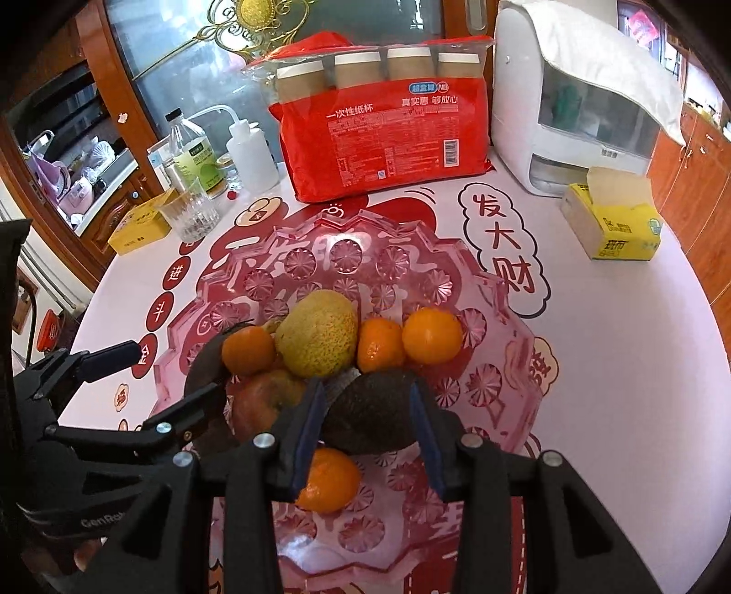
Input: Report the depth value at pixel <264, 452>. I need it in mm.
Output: about 72mm
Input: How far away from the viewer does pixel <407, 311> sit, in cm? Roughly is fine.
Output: about 23cm
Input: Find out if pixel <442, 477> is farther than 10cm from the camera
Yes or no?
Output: no
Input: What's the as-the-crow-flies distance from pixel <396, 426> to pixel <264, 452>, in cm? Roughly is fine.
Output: about 10cm
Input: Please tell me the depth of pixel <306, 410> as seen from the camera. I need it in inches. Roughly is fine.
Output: about 4in
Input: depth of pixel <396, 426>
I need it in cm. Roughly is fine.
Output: about 15cm
